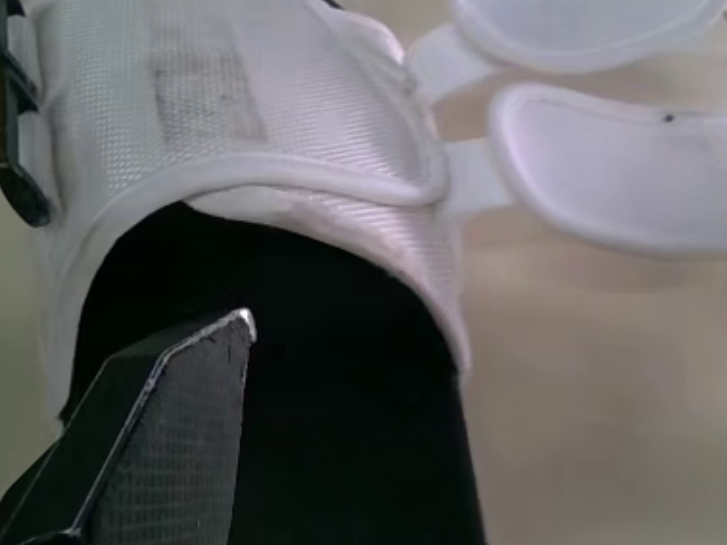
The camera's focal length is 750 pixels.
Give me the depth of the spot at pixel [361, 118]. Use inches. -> 5.9 in
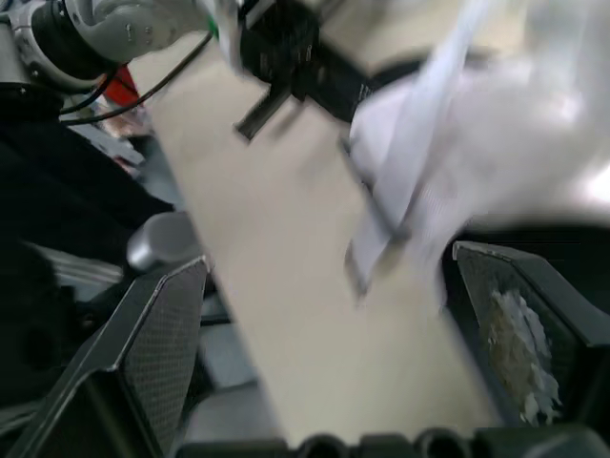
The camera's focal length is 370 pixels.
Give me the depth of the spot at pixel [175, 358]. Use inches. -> 3.0 in
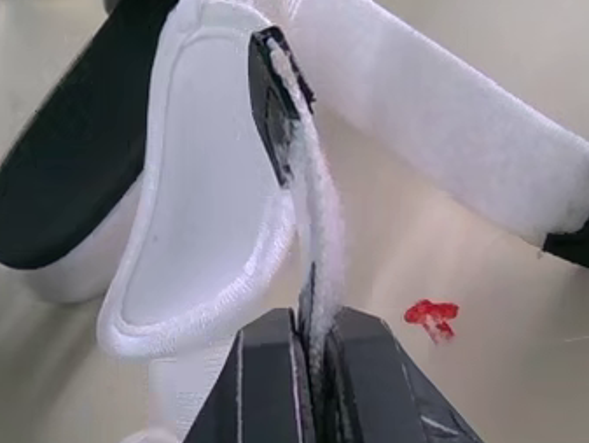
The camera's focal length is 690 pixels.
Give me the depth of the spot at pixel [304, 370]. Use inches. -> 3.0 in
